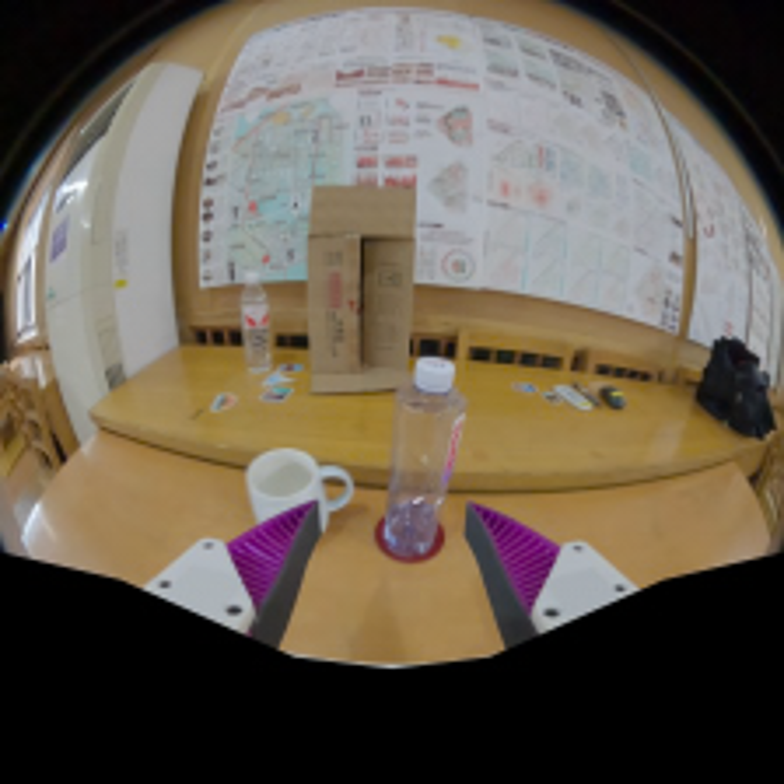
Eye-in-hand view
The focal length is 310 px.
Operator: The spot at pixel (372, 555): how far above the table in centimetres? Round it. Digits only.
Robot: 0
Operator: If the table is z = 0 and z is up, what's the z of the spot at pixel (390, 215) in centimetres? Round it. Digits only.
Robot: 39
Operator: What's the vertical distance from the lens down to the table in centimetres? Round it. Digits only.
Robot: 33
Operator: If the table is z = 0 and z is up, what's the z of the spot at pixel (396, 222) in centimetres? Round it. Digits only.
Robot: 38
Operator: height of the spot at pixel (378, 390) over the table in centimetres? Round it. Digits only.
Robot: 5
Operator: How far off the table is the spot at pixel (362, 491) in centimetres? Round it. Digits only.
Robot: 0
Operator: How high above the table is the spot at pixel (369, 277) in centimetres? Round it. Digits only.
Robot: 26
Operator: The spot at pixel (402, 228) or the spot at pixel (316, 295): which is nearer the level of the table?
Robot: spot at pixel (316, 295)
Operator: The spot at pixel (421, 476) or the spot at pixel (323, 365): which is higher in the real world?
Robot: spot at pixel (421, 476)
